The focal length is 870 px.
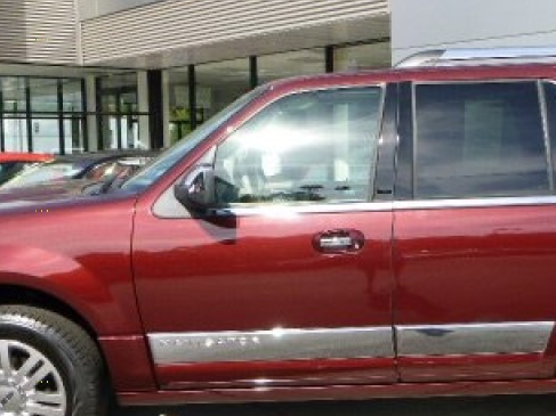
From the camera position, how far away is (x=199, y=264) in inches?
157

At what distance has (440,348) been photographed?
3972mm

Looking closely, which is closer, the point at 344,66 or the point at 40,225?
the point at 40,225

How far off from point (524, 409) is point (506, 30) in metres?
5.01

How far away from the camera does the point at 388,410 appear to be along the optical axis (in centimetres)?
494

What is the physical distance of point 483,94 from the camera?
13.4ft

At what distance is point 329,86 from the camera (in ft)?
13.7

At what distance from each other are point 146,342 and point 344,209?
1099mm

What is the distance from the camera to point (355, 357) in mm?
4006

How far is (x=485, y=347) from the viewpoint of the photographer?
3.96 meters

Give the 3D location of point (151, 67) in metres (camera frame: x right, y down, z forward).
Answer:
(-2.78, -3.11, 20.06)

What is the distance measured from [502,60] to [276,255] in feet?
5.08

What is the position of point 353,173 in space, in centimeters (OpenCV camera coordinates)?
(35, -16, 404)

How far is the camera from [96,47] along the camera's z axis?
19.0 metres

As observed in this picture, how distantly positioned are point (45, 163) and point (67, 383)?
7.20 meters

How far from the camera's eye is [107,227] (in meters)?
4.05

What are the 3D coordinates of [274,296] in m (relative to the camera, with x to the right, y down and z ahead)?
(-0.01, 0.41, 3.98)

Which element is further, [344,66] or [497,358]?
[344,66]

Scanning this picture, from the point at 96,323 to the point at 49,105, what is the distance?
72.4 feet

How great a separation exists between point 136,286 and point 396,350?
1.22 meters

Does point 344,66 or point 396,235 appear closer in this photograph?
point 396,235
